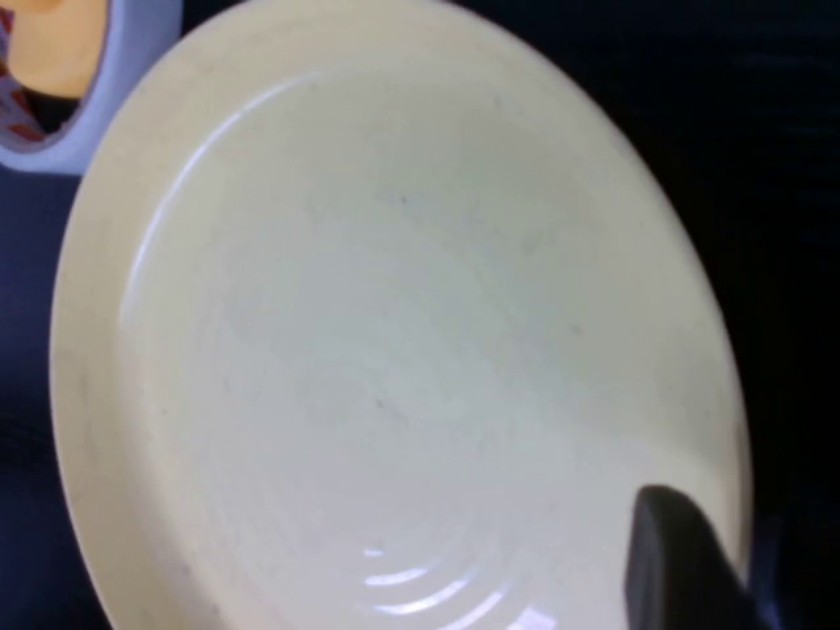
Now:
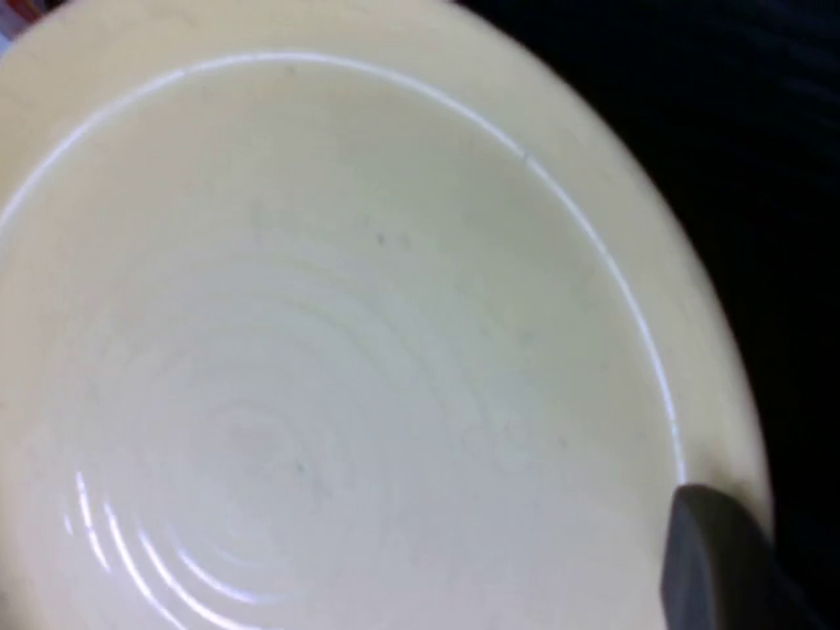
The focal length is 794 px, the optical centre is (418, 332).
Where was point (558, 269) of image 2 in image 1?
[469, 173]
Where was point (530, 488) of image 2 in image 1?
[497, 360]
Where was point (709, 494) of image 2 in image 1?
on the gripper
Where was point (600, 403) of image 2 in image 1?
[529, 267]
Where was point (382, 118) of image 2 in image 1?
[309, 107]
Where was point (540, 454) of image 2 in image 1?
[496, 329]
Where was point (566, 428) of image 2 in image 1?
[510, 299]
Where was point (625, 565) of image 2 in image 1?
[585, 393]
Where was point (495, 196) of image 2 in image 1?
[407, 134]
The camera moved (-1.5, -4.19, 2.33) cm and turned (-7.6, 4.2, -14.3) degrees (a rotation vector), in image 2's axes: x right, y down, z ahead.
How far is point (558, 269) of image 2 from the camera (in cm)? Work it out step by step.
Same point in image 1: (469, 173)
Lens distortion: small
Corrected for the turn = (469, 173) rotated by (7.6, -4.2, 14.3) degrees = (464, 73)
Disparity in y = 73 - 269 = -196 px
Pixels from centre = 73 - 332 = -259 px
Depth = (focal length × move down - pixels from centre × move ahead) / disparity = (794 × (-4.19) - (-259) × 2.33) / (-196) = (-3326.86 - (-603.47)) / (-196) = -2723.39 / (-196) = 13.9 cm
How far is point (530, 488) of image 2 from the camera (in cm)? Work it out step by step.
Same point in image 1: (497, 360)
Lens distortion: small
Corrected for the turn = (497, 360) rotated by (7.6, -4.2, 14.3) degrees = (443, 267)
Disparity in y = 267 - 488 = -221 px
Pixels from centre = 267 - 332 = -65 px
Depth = (focal length × move down - pixels from centre × move ahead) / disparity = (794 × (-4.19) - (-65) × 2.33) / (-221) = (-3326.86 - (-151.45)) / (-221) = -3175.41 / (-221) = 14.4 cm
